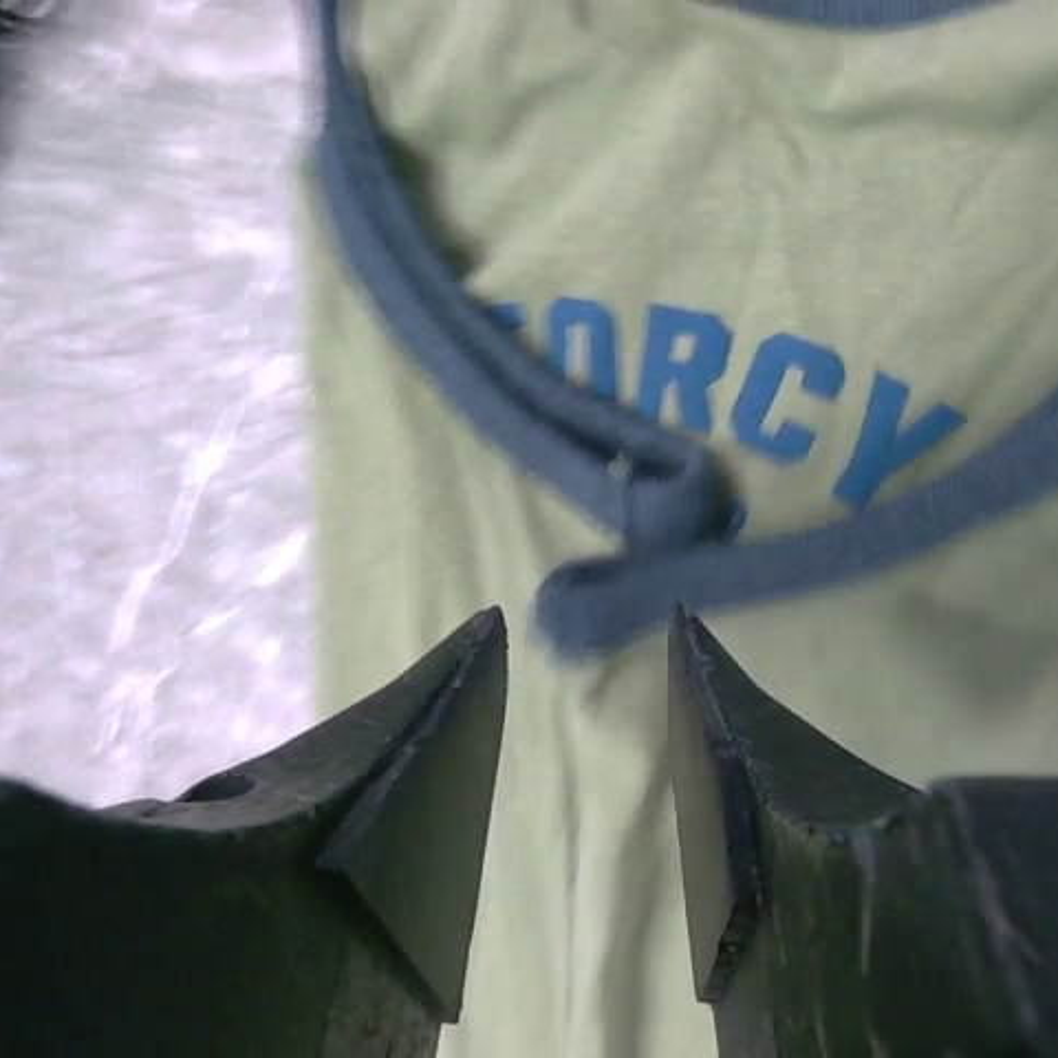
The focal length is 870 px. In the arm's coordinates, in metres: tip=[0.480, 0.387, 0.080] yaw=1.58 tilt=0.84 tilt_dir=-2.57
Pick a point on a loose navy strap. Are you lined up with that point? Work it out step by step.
Loose navy strap: at (620, 596)
Where the gripper would land, going straight down: (711, 569)
Gap right in the image ~ -0.021 m
Gap up in the image ~ -0.008 m
Image right, in the arm's axes = (cos(yaw), sin(yaw)) = (cos(1.58), sin(1.58)) = (-0.009, 1.000)
Image up, in the arm's axes = (-sin(yaw), cos(yaw)) = (-1.000, -0.009)
Move = gap right * image right + gap up * image up = -0.021 * (-0.009, 1.000) + (-0.008) * (-1.000, -0.009) = (0.008, -0.021) m
New position = tip + move = (0.480, 0.387) + (0.008, -0.021) = (0.488, 0.366) m
Distance to move = sqrt(0.008**2 + (-0.021)**2) = 0.022 m
Lined up (within 0.02 m)? 0.022 >= 0.02, so no
